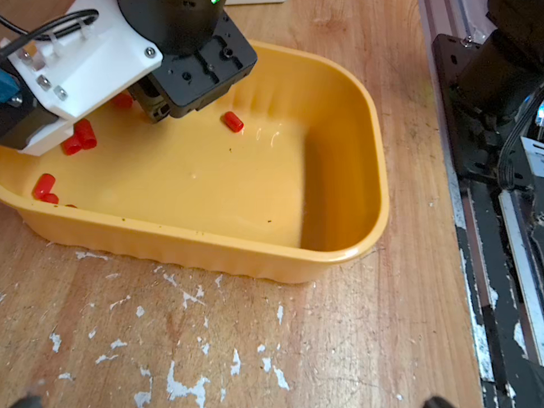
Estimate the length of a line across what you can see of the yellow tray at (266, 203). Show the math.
Actual size ≈ 23.1 cm
Edge pixels: (42, 236), (379, 130)
Apparent size = √((379 - 42)² + (236 - 130)²) = 353 px
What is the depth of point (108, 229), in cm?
20.6
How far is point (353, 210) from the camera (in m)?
0.259
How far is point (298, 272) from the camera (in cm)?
23.3
